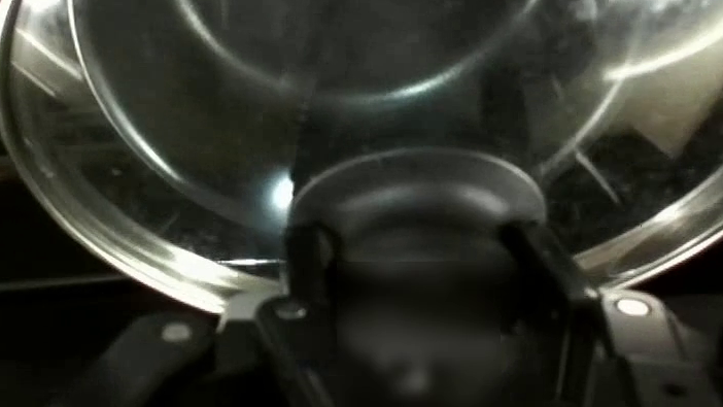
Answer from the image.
[request] In three-dimensional space, how far apart are the point at (365, 224) and the point at (309, 359) (millimetres)?
[reply] 57
[request] Need depth of the point at (102, 378) from the camera. Use millimetres.
[reply] 105
[request] So is the point at (551, 136) further from the camera than 400 millimeters, would you say? Return a boolean.
[reply] false
[request] Say the depth of the point at (473, 339). Use millimetres.
[reply] 156
